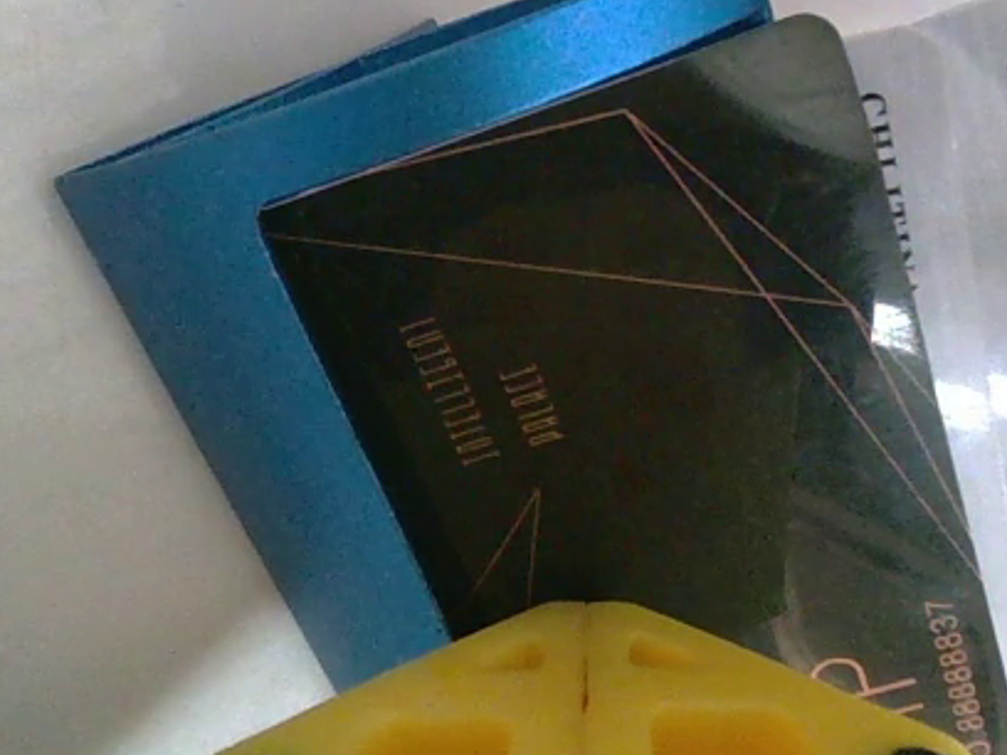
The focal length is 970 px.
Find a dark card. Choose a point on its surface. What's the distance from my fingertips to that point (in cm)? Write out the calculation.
Where the fingertips would meet: at (587, 653), depth: about 9.4 cm
Dark card: at (610, 324), depth: about 8.0 cm
Forward = object depth - fingertip depth = 8.0 - 9.4 = -1.4 cm
Right of the fingertips: about 0.2 cm
Down from the fingertips: about -3.2 cm
Total distance = sqrt(forward^2 + right^2 + down^2) = sqrt((-1.4)^2 + 0.2^2 + (-3.2)^2) = 3.5 cm
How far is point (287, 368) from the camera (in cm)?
7.9
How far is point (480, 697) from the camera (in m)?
0.073
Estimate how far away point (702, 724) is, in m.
0.072
